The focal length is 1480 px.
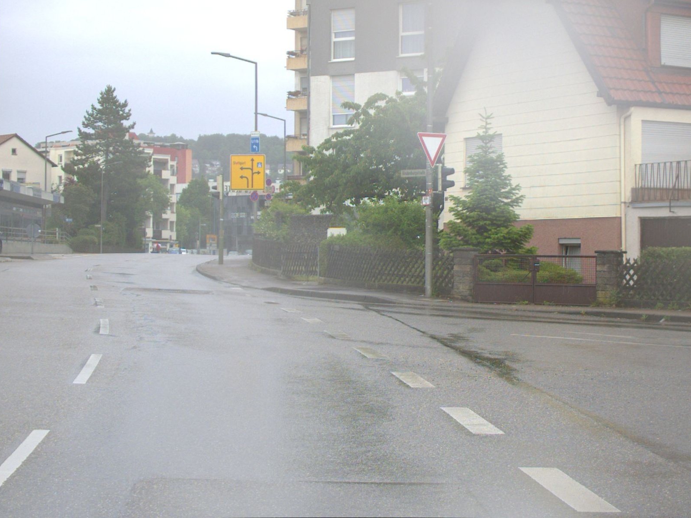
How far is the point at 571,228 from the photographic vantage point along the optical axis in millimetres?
34584

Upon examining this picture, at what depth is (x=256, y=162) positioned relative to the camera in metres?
62.4

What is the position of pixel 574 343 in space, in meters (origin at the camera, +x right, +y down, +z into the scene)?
(3.05, 1.12, 19.68)

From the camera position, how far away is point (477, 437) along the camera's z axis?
10.9 m

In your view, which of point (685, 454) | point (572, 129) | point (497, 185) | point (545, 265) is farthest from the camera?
point (572, 129)

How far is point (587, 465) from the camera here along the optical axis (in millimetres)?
9840

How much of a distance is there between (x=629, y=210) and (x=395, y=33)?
32.0 m

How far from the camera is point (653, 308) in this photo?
2804 cm

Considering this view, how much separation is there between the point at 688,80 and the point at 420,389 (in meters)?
21.5

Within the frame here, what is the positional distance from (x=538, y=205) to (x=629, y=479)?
87.8 feet

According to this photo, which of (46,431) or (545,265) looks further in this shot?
(545,265)

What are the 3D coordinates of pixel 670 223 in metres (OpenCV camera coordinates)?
(7.02, -0.76, 32.00)

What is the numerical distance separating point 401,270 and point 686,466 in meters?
23.5

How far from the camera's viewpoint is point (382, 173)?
42392 millimetres

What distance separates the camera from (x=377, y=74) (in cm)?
6378

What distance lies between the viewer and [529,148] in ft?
118

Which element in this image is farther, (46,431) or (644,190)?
(644,190)

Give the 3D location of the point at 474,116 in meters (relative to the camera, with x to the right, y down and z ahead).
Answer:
(3.34, -3.67, 38.26)

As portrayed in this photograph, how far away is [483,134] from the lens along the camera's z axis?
3790 cm

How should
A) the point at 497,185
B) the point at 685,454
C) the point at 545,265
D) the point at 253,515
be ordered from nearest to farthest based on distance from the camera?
1. the point at 253,515
2. the point at 685,454
3. the point at 545,265
4. the point at 497,185

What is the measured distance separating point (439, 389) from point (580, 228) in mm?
20863

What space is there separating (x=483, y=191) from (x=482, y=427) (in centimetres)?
2658

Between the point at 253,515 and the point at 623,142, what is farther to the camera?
the point at 623,142
